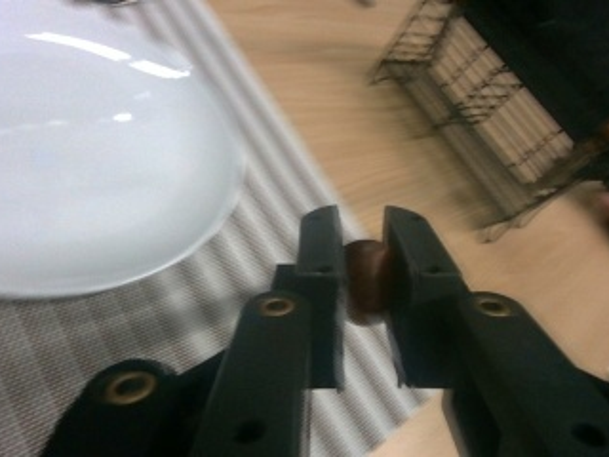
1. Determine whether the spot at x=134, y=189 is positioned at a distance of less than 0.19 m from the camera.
no
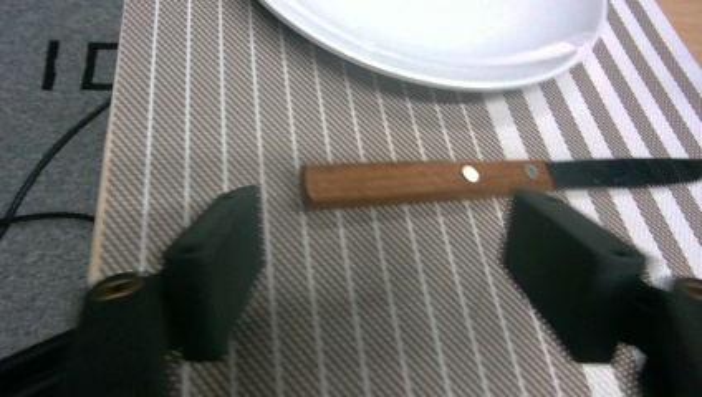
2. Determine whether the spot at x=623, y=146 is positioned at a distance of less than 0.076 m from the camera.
no
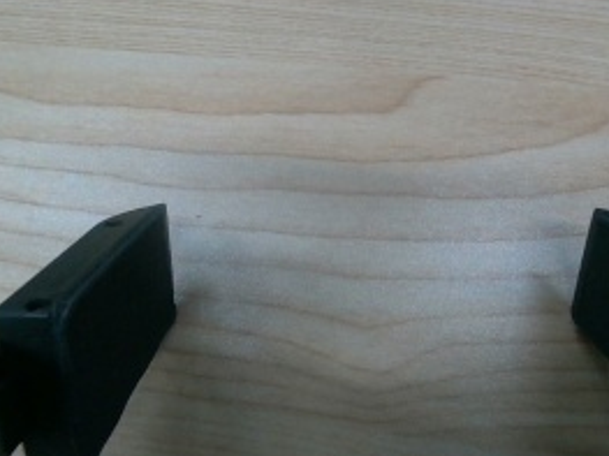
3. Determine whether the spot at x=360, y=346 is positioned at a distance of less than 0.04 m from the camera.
no
